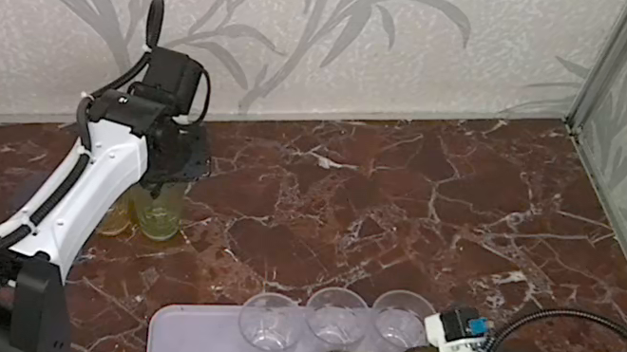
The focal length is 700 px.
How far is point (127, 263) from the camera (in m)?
1.058
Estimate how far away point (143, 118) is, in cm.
69.7
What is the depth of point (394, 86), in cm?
124.2
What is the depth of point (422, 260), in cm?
105.7
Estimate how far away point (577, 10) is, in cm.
112.4
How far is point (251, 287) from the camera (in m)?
1.027
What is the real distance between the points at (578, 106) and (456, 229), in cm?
37.7
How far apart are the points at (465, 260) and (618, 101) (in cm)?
41.3
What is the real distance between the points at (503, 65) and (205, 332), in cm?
69.4
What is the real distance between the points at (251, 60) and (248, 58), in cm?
0.6
